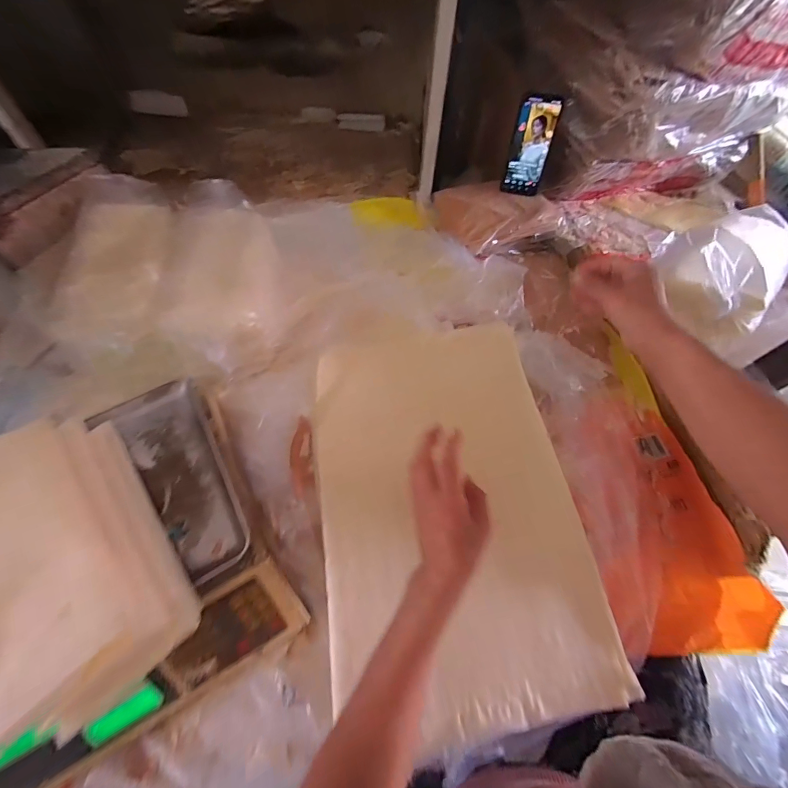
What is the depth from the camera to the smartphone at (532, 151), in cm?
68.6
